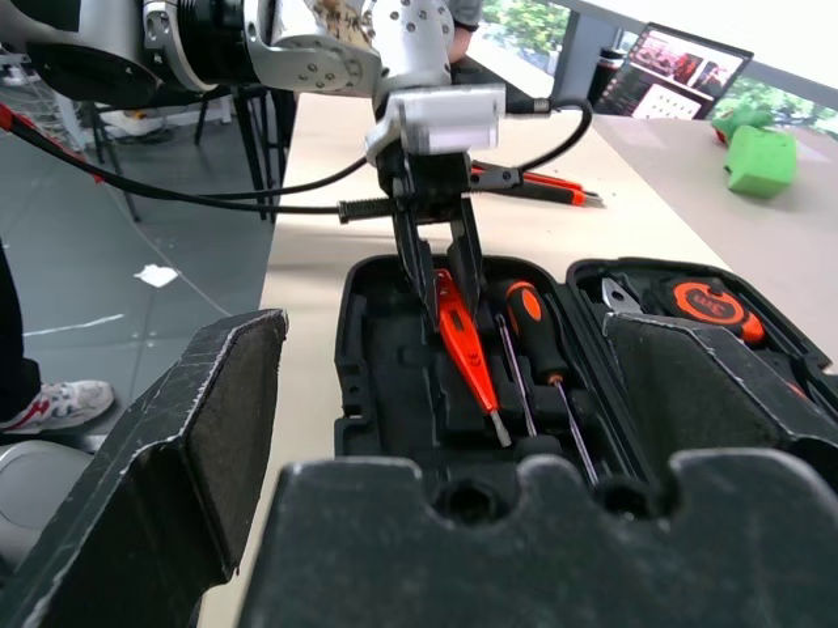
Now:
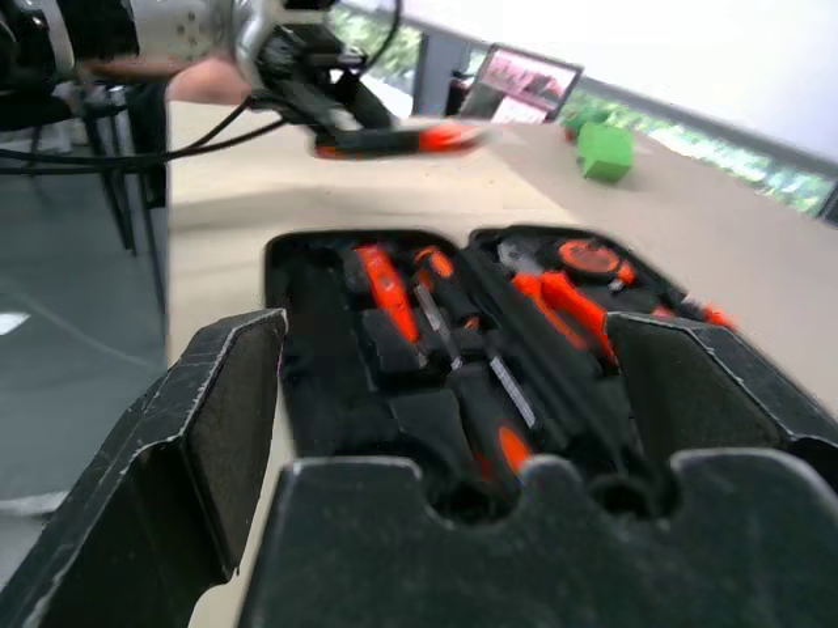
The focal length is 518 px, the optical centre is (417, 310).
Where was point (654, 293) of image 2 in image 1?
[786, 357]
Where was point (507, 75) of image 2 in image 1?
[661, 58]
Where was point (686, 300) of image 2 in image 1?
[829, 371]
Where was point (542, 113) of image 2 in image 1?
[697, 104]
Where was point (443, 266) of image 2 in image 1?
[533, 305]
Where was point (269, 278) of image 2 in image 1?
[349, 310]
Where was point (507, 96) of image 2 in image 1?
[658, 82]
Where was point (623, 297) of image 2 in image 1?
hidden
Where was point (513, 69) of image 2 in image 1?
[669, 52]
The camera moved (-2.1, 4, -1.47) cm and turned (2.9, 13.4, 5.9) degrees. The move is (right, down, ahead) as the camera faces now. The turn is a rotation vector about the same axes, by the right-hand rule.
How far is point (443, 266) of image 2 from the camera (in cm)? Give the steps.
Match in image 1: (533, 305)
Lens distortion: small
Corrected for the turn = (533, 305) rotated by (-2.9, -13.4, -5.9) degrees = (410, 326)
Disparity in y = 326 − 266 = 60 px
Pixels from centre = 326 − 310 = 16 px
Depth = (focal length × move down − pixels from centre × move ahead) / disparity = (518 × 4 − 16 × (-1.47)) / 60 = (2072 − (-23.52)) / 60 = 2095.52 / 60 = 34.9 cm
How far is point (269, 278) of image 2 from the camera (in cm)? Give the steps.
Match in image 1: (349, 310)
Lens distortion: small
Corrected for the turn = (349, 310) rotated by (-2.9, -13.4, -5.9) degrees = (221, 351)
Disparity in y = 351 − 278 = 73 px
Pixels from centre = 351 − 310 = 41 px
Depth = (focal length × move down − pixels from centre × move ahead) / disparity = (518 × 4 − 41 × (-1.47)) / 73 = (2072 − (-60.27)) / 73 = 2132.27 / 73 = 29.2 cm
